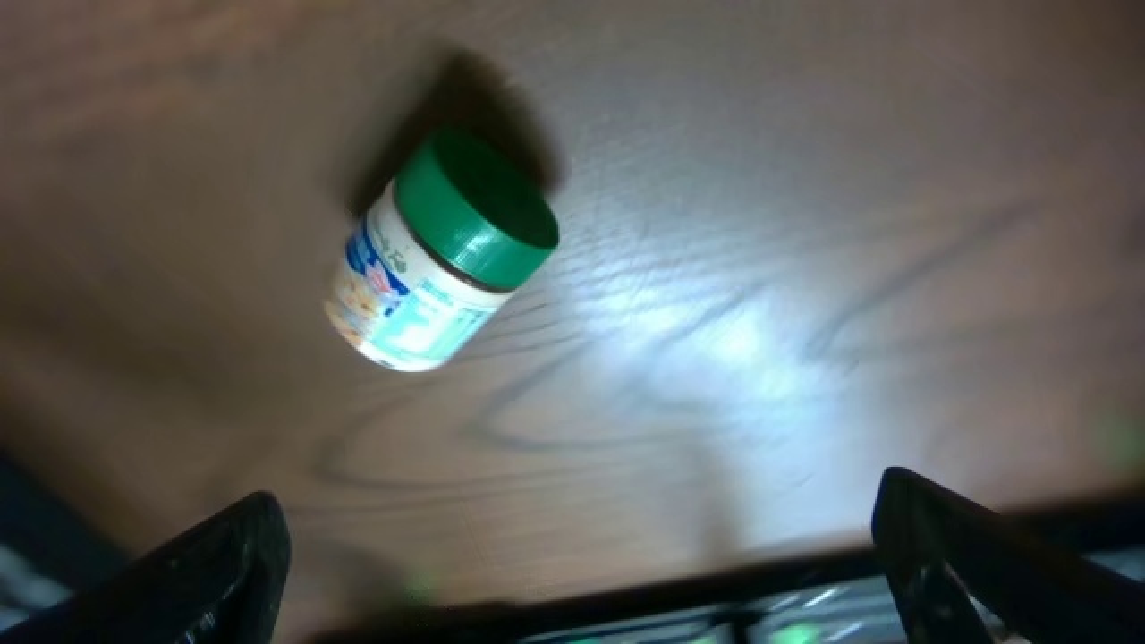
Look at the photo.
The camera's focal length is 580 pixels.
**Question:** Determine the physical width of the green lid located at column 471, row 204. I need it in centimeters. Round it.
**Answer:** 6 cm

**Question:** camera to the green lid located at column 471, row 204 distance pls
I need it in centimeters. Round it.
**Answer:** 21 cm

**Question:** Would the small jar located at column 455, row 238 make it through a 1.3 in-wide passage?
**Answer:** no

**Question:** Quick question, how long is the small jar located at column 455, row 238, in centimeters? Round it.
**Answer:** 10 cm

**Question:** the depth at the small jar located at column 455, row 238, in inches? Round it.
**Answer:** 8 in

